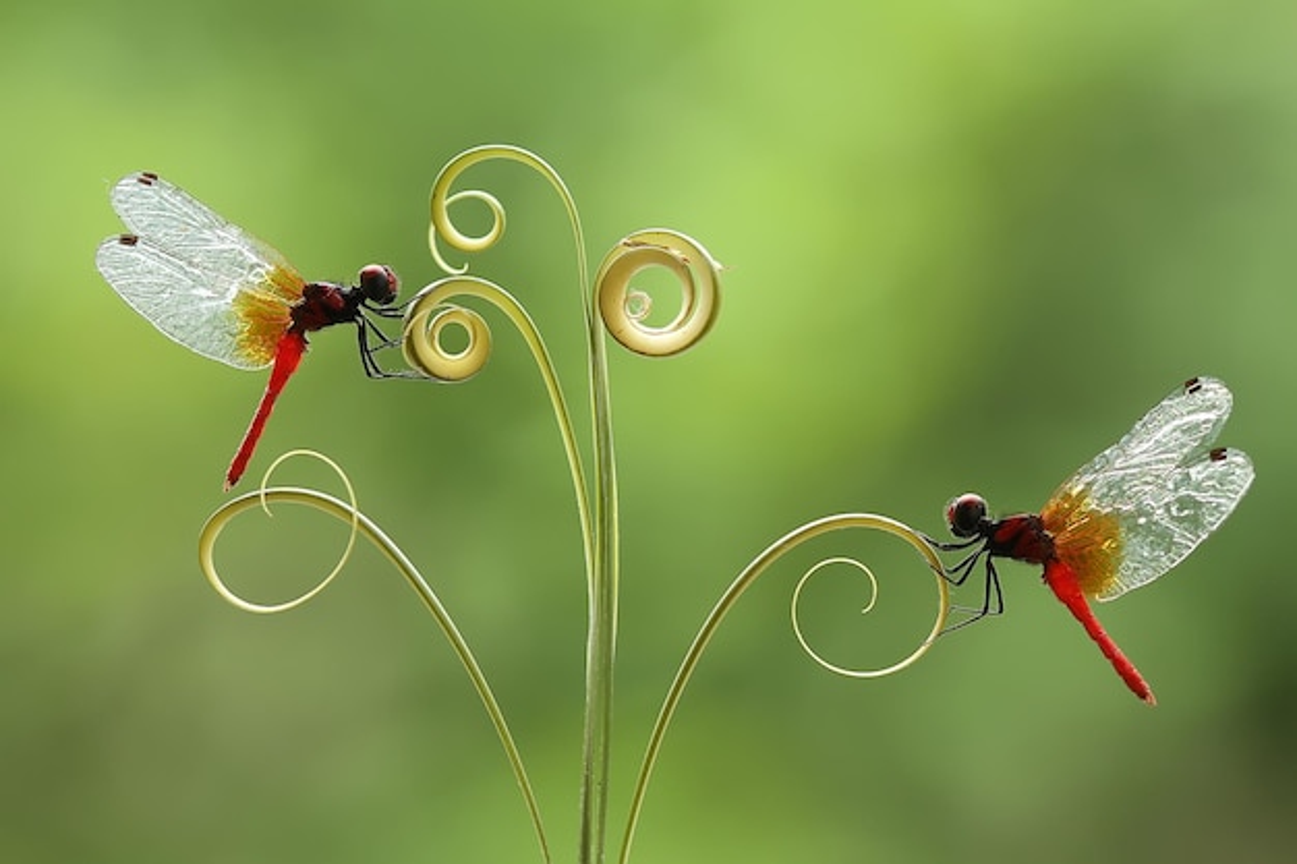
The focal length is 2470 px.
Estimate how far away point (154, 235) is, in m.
0.23
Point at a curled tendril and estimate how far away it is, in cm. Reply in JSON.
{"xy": [264, 504], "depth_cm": 21.4}
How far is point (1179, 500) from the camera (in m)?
0.23
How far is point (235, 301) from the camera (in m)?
0.23
